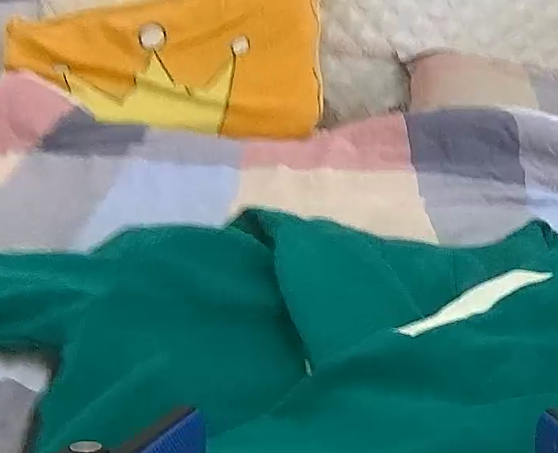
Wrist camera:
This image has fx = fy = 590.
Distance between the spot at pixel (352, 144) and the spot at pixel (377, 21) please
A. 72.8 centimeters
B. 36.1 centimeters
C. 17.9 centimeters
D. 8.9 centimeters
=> B.
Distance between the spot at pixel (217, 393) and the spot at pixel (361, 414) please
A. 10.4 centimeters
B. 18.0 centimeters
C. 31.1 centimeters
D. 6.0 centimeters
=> A.
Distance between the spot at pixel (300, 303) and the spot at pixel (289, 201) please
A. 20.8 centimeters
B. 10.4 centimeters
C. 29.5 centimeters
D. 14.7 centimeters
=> C.
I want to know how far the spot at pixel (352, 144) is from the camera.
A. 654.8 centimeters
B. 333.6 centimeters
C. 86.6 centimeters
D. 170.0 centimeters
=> C.
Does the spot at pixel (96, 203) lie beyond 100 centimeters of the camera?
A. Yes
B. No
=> B.
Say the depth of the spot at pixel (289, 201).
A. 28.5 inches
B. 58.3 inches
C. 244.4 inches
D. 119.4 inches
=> A.
